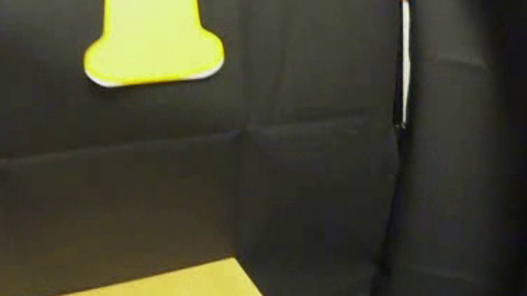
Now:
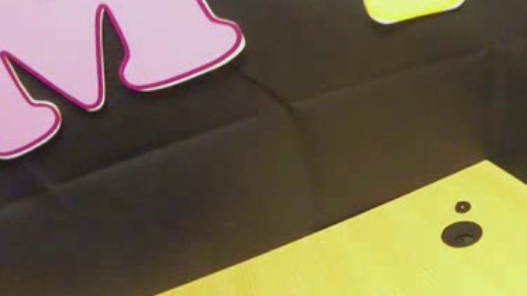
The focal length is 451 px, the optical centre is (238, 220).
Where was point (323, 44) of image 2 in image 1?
[36, 100]
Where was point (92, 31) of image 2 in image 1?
out of view
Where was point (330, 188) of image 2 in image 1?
[29, 256]
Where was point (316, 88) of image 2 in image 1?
[18, 145]
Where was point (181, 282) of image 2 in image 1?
out of view
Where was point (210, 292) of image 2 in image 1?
out of view
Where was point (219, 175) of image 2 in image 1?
out of view
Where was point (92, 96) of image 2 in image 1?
out of view
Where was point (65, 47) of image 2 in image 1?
out of view
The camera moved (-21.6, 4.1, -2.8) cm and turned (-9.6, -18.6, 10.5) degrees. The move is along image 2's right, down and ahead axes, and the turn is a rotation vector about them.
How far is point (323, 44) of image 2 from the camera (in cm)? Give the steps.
In image 1: (36, 100)
Lens distortion: too large to triangulate
Estimated depth ≈ 51.4 cm
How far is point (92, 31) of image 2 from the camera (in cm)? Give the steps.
In image 1: out of view, so can't triangulate
Estimated depth ≈ 45.8 cm
